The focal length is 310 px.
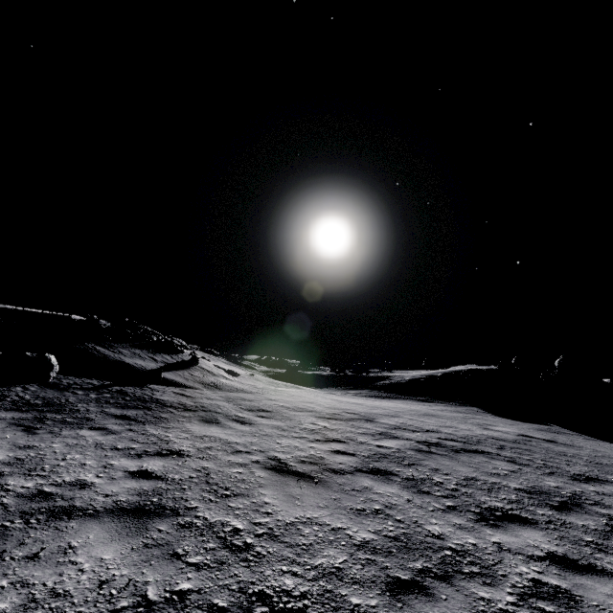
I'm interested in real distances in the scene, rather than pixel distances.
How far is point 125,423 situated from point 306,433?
472cm

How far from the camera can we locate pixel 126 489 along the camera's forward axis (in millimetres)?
4281

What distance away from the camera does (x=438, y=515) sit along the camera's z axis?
14.8 ft

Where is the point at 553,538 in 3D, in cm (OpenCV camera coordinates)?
(339, 319, 421)

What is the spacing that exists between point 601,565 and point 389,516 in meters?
2.47

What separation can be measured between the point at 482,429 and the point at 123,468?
11.8 m

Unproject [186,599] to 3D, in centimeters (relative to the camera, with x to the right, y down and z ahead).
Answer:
(-101, 245, 257)

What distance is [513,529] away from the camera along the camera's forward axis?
14.3 feet

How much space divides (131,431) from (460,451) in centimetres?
826

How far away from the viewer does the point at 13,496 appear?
381 centimetres

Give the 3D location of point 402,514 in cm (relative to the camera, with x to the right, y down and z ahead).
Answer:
(139, 301, 443)

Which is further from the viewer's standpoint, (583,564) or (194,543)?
(583,564)

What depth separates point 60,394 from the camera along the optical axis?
30.8ft

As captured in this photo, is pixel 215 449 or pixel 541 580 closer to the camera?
pixel 541 580

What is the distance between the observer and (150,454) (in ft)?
18.8

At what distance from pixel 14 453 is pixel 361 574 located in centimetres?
583

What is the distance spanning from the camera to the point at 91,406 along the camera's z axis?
868 centimetres

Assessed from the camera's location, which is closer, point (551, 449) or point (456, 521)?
point (456, 521)

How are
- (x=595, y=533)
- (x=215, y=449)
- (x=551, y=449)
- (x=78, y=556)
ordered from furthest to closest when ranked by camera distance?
(x=551, y=449) → (x=215, y=449) → (x=595, y=533) → (x=78, y=556)

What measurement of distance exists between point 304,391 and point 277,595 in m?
17.6

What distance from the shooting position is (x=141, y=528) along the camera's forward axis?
136 inches

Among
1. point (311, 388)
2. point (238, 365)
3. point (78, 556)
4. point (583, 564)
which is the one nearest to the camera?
point (78, 556)

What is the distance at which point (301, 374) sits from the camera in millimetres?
30531
